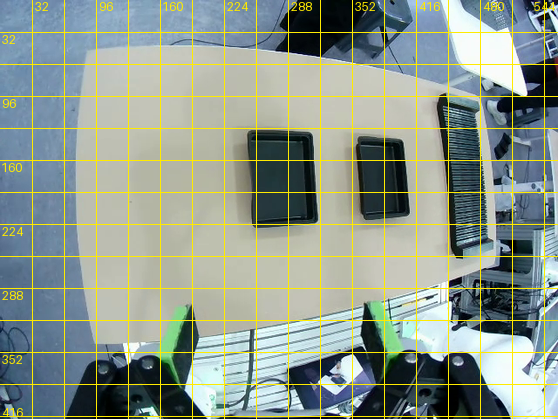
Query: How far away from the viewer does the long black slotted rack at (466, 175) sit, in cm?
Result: 82.4 cm
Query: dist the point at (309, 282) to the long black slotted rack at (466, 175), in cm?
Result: 58.0 cm
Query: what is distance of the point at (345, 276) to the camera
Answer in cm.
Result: 69.8 cm
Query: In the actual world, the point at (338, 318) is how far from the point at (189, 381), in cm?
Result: 44.2 cm
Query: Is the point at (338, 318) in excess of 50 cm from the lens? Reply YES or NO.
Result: YES
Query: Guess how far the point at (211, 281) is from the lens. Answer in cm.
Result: 59.5 cm
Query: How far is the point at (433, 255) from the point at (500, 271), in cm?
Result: 128.7 cm
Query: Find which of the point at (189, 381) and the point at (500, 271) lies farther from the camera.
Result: the point at (500, 271)
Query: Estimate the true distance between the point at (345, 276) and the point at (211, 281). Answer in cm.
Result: 30.3 cm
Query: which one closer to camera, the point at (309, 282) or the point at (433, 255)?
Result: the point at (309, 282)
